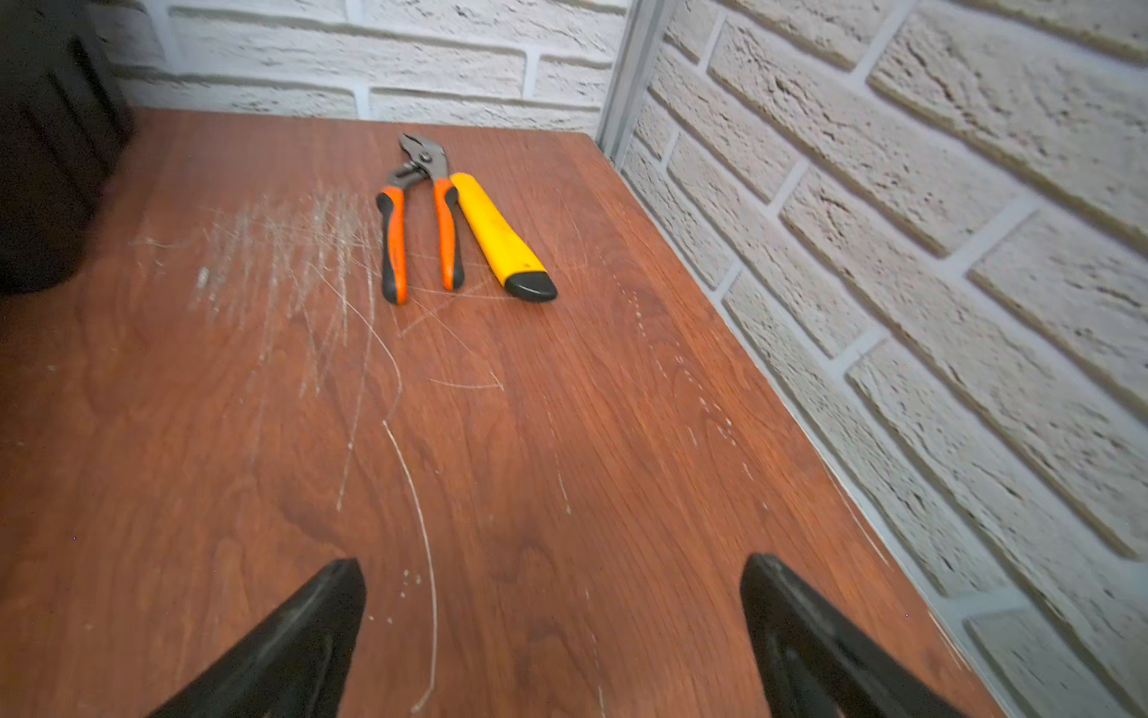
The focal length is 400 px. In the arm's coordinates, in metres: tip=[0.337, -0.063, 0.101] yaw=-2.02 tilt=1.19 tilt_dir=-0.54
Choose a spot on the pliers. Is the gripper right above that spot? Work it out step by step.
Pliers: at (393, 249)
Spot straight below the gripper: (513, 647)
Gap right in the image: about -0.097 m
Gap up in the image: about 0.195 m
Image right, in the arm's axes = (cos(yaw), sin(yaw)) = (cos(-2.02), sin(-2.02)) = (-0.434, -0.901)
Image up, in the arm's axes = (-sin(yaw), cos(yaw)) = (0.901, -0.434)
Move = gap right * image right + gap up * image up = -0.097 * (-0.434, -0.901) + 0.195 * (0.901, -0.434) = (0.218, 0.003) m
Target = tip + move = (0.337, -0.063) + (0.218, 0.003) = (0.555, -0.060) m
Length of the move = sqrt(0.218^2 + 0.003^2) = 0.218 m
Lined up (within 0.02 m)? 0.218 >= 0.02, so no
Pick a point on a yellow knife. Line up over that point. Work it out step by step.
Yellow knife: at (497, 239)
Spot straight below the gripper: (513, 647)
Gap right in the image: about -0.033 m
Gap up in the image: about 0.233 m
Image right, in the arm's axes = (cos(yaw), sin(yaw)) = (cos(-2.02), sin(-2.02)) = (-0.434, -0.901)
Image up, in the arm's axes = (-sin(yaw), cos(yaw)) = (0.901, -0.434)
Move = gap right * image right + gap up * image up = -0.033 * (-0.434, -0.901) + 0.233 * (0.901, -0.434) = (0.224, -0.071) m
Target = tip + move = (0.337, -0.063) + (0.224, -0.071) = (0.561, -0.134) m
Length of the move = sqrt(0.224^2 + (-0.071)^2) = 0.235 m
Lined up already (within 0.02 m)? 0.235 >= 0.02, so no
